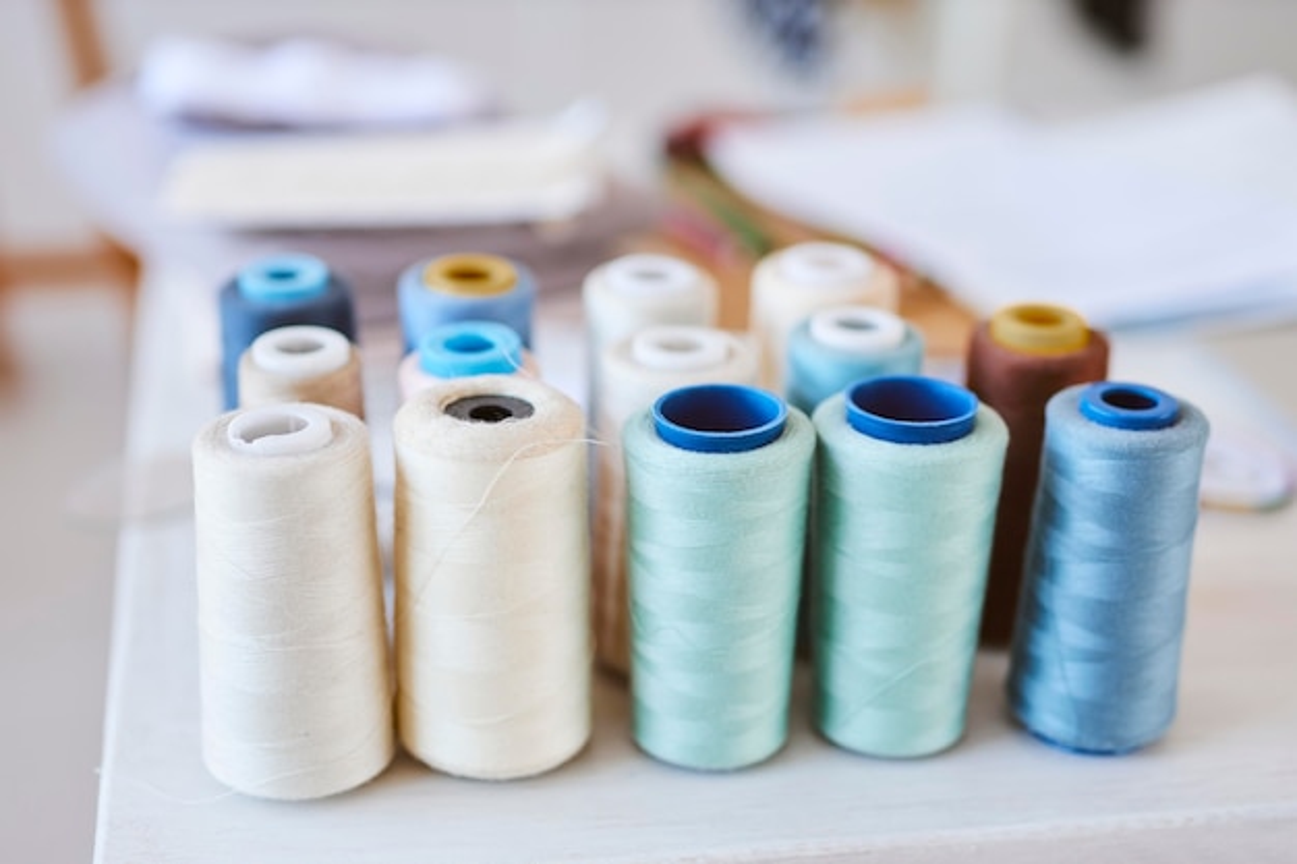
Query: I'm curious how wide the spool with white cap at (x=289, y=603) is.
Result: 5.3 cm
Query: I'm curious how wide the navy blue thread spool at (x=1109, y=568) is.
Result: 5.0 cm
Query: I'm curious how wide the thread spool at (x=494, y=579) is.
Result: 5.7 cm
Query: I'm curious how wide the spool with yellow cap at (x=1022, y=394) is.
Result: 4.5 cm
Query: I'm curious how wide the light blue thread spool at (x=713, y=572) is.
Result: 5.0 cm
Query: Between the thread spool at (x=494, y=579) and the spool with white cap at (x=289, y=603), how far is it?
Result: 6.0 cm
